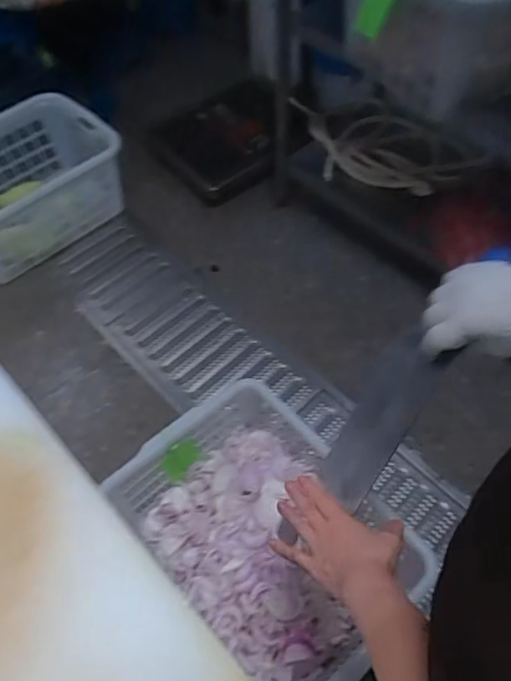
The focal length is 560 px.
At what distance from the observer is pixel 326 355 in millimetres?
1529

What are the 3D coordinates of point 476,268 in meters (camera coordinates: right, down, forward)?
(0.216, -0.070, 0.548)

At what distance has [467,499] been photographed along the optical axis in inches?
51.25

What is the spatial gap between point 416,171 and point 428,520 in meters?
0.92

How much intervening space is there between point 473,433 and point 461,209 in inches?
21.23

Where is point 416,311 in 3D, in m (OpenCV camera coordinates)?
(0.460, -0.083, 1.595)

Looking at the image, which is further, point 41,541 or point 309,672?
point 309,672

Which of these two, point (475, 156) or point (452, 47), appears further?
point (475, 156)

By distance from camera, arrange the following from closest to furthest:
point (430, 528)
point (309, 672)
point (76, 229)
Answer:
point (309, 672), point (430, 528), point (76, 229)

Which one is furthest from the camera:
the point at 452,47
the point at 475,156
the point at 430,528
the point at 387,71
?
the point at 475,156

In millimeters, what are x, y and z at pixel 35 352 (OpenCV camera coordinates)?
(-582, 32, 1491)

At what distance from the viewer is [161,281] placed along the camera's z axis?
165.3cm

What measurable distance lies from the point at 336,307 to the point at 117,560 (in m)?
1.19

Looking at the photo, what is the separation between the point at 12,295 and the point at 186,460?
0.92 m

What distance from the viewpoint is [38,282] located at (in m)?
1.63

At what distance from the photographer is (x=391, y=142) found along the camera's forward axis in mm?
1633

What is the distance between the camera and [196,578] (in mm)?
880

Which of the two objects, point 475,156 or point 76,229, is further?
point 76,229

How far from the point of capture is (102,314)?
1.59 metres

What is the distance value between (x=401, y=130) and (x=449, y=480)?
3.250ft

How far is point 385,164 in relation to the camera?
1.57 m

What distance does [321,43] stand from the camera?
136.2 centimetres

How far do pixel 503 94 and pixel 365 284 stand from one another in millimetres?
632
